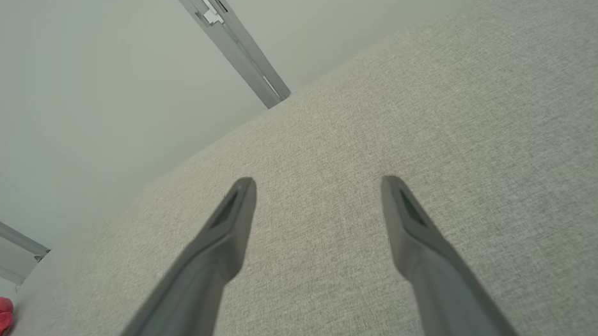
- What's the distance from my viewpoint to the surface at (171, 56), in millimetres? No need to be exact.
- 694 mm
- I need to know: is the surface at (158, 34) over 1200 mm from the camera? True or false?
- False
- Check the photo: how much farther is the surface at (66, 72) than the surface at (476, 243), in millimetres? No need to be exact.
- 545 mm
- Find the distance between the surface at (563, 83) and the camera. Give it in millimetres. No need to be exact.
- 198 mm
